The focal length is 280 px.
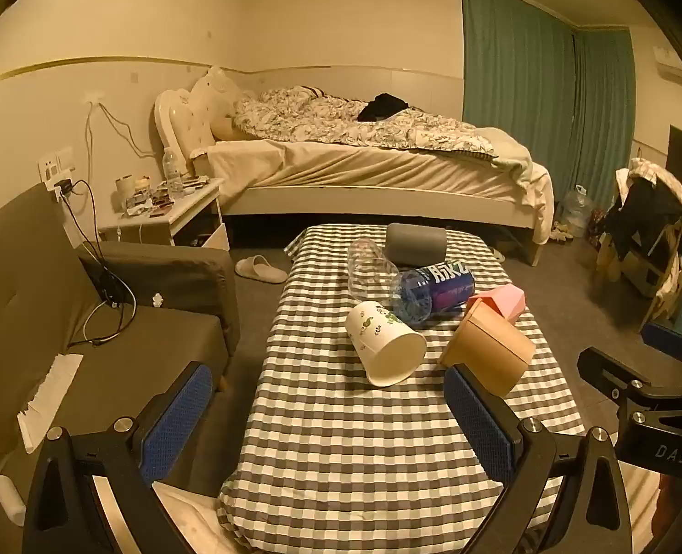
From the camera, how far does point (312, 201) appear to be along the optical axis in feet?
4.30

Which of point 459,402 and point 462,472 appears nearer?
point 459,402

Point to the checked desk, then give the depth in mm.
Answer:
(337,466), 214 mm

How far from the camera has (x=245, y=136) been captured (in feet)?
4.51

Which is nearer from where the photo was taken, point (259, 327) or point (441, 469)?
point (441, 469)

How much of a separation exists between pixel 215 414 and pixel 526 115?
3572 mm

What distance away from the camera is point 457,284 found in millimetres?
353

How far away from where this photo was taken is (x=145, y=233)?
798 millimetres

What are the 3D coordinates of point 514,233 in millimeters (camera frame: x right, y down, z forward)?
(1193, -306, 1662)

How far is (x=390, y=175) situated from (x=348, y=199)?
0.23m

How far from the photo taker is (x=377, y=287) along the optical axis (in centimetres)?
43.6

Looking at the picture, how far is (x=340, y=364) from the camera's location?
31.5 cm

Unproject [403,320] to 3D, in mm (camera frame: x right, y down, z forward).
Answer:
(83, 57, 363)

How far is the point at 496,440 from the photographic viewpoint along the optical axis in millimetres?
66

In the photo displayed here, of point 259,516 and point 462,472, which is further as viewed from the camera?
point 462,472

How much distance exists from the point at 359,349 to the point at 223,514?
21.9 centimetres

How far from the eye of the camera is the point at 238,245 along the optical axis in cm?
154.2

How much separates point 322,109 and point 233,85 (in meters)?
0.78
